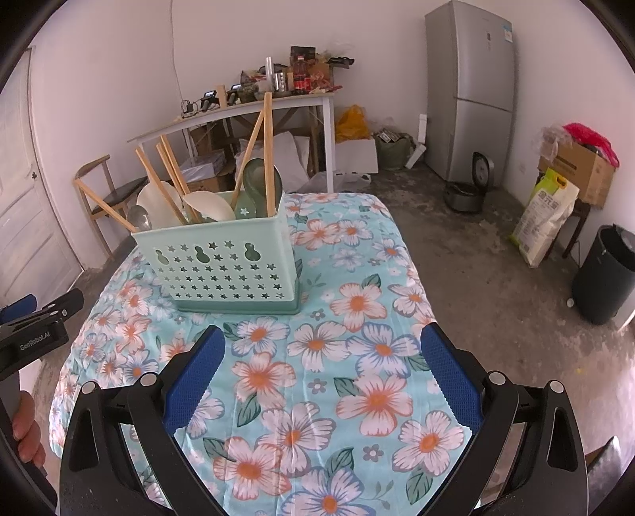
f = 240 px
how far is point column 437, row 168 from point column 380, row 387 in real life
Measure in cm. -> 201.5 cm
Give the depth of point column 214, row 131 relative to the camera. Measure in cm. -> 162.7 cm
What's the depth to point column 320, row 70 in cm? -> 140.1 cm
